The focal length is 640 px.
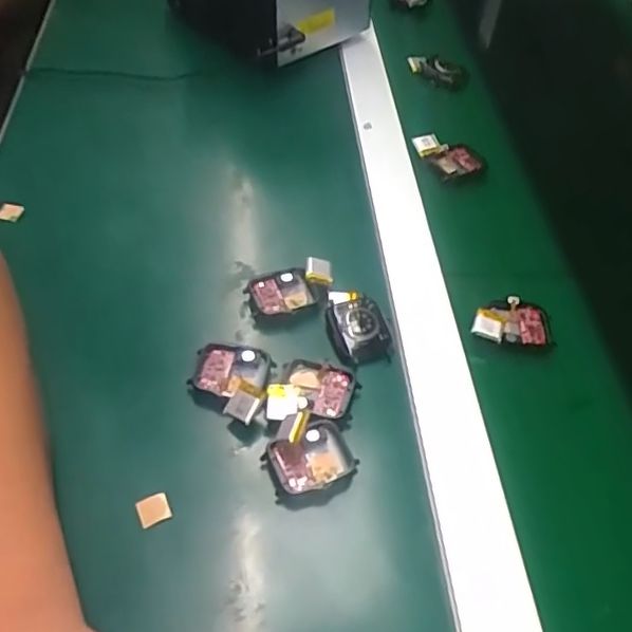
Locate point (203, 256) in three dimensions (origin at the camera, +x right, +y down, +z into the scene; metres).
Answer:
(-0.081, -0.043, 0.462)

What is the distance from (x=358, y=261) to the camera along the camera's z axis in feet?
2.047

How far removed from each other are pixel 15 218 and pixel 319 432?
0.290 meters

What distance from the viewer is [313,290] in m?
0.429

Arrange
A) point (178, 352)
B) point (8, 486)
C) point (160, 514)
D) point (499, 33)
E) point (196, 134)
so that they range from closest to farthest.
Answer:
1. point (8, 486)
2. point (160, 514)
3. point (178, 352)
4. point (196, 134)
5. point (499, 33)

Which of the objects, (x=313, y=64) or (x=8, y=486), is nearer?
(x=8, y=486)

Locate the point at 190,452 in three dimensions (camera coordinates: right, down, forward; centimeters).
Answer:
(-7.1, 7.7, 36.2)

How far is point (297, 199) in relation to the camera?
615mm

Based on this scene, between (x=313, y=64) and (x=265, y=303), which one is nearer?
(x=265, y=303)

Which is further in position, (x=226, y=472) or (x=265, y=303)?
(x=265, y=303)

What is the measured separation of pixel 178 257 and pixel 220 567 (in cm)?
22.4

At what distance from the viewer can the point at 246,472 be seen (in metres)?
0.353

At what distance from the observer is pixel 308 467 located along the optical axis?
1.141ft

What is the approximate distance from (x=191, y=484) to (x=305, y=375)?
0.091m

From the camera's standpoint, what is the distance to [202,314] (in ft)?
1.385

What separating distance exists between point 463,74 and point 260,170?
21.9cm

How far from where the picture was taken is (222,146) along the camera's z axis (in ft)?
1.959

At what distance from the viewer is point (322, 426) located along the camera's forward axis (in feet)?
1.185

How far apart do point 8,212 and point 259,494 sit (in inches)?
11.57

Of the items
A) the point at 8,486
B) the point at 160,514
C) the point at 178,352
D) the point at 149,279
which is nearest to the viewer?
the point at 8,486

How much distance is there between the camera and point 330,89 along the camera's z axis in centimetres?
57.7

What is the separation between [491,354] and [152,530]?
0.238 m

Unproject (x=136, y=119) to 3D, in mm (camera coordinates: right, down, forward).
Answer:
(-164, -179, 585)
